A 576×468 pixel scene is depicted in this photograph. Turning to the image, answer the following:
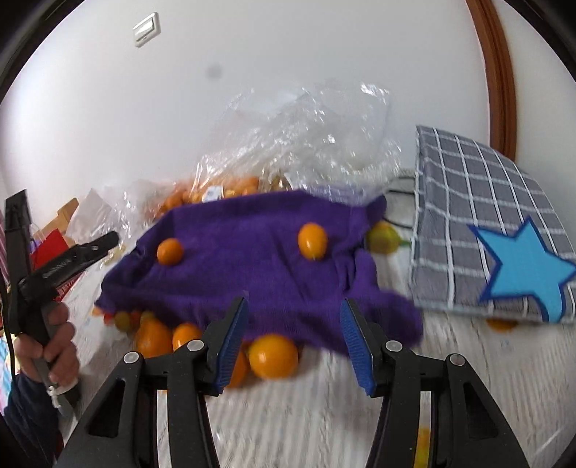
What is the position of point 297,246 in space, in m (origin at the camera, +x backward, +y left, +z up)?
(-0.269, -0.011, -0.015)

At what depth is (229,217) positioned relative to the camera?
357 mm

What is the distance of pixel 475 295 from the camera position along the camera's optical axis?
0.129 m

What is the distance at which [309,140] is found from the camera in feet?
1.134

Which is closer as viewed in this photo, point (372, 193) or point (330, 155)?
point (372, 193)

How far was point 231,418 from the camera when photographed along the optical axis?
11.7 cm

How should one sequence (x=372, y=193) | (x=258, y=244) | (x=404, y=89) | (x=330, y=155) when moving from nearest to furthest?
(x=372, y=193) → (x=258, y=244) → (x=330, y=155) → (x=404, y=89)

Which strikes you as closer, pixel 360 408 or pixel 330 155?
pixel 360 408

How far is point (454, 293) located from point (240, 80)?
0.537m

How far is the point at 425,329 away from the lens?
14.2 centimetres

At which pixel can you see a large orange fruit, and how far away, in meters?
[273,355], 0.136 meters

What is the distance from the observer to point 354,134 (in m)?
0.283

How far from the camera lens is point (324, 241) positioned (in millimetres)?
232

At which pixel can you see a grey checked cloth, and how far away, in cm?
(471, 201), 21.3 cm

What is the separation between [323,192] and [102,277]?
0.430 meters

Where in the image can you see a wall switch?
(146, 29)

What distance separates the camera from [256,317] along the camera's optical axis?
161 mm

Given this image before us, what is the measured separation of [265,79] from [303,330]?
487 mm

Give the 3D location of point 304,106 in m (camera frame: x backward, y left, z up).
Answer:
(-0.275, -0.022, 0.176)

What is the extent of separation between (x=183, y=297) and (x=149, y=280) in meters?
0.132

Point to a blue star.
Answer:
(522,266)
